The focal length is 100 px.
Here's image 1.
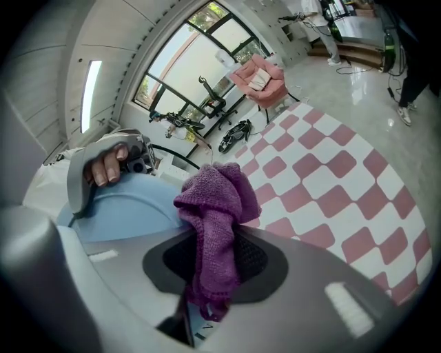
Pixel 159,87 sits 2.4 m from the camera.
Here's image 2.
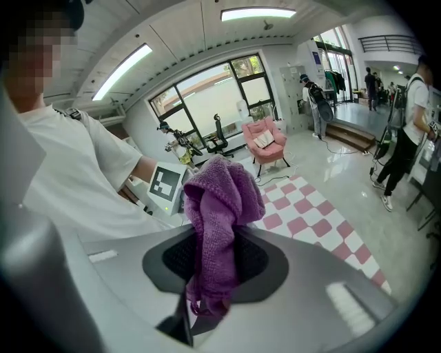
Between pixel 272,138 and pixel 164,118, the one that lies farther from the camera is pixel 164,118.
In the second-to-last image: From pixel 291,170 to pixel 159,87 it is 3.8 m.
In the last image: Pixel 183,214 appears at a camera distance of 0.2 m.
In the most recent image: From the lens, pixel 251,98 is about 2.9 m away.
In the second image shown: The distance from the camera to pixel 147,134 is 3.0 m.
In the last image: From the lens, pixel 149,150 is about 3.2 m away.
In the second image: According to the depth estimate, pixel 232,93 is 2.8 m from the camera.
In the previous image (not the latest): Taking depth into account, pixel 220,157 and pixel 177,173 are 1.5 m apart.
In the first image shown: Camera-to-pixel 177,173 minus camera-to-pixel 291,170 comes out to 2.6 m.
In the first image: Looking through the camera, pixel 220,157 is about 2.2 m away.
